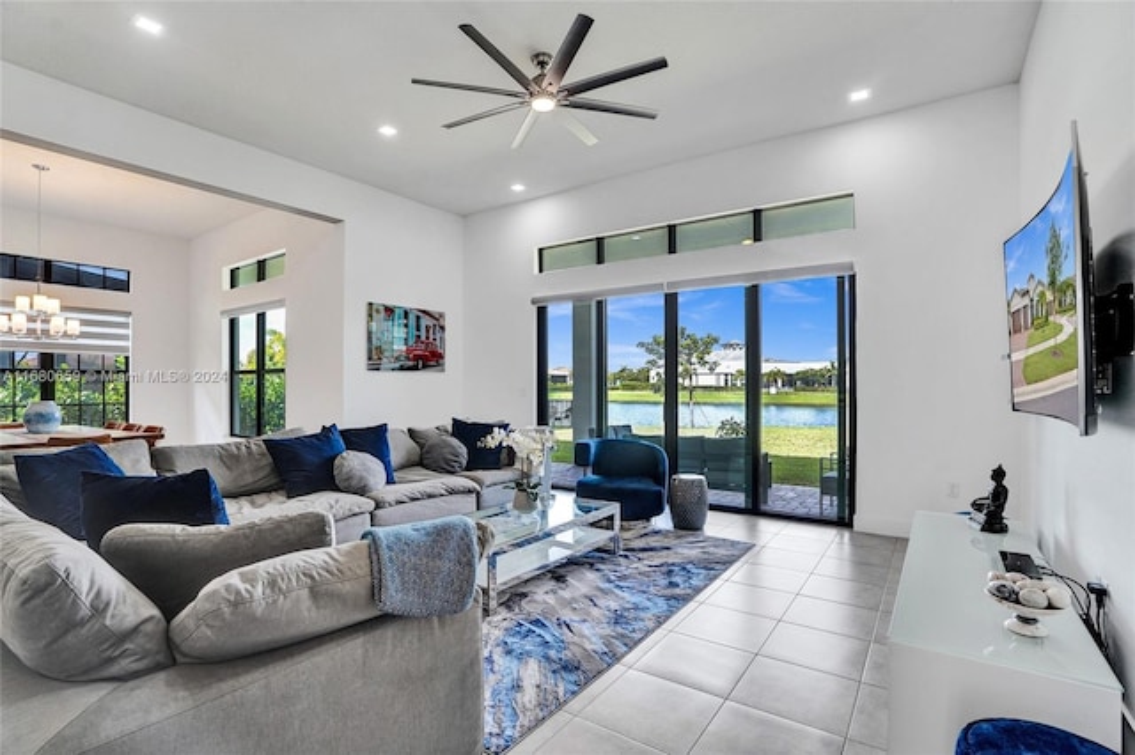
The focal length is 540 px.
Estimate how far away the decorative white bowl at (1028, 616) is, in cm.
165.7
